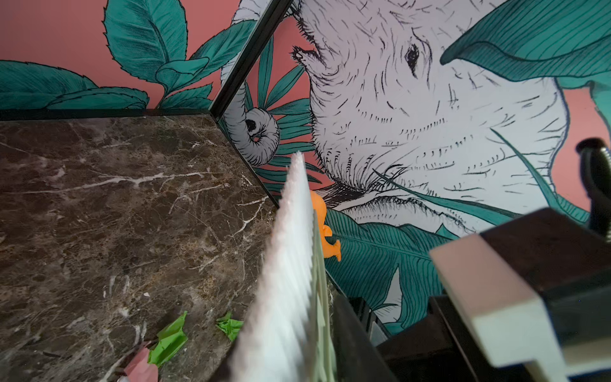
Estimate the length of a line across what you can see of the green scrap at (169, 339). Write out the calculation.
Physical span ≈ 3.6 cm
Edge pixels: (161, 330), (179, 349)
Span in pixels = √((179 - 161)² + (349 - 330)²) = 26 px
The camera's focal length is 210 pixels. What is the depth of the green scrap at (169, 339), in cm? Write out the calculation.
Depth = focal length × physical span / span in pixels = 210 × 3.6 / 26 = 29.1 cm
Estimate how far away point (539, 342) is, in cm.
6.6
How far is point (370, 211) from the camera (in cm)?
58.4
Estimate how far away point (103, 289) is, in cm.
29.5
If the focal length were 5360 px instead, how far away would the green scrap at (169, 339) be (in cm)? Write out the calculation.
Depth = focal length × physical span / span in pixels = 5360 × 3.6 / 26 = 742.2 cm
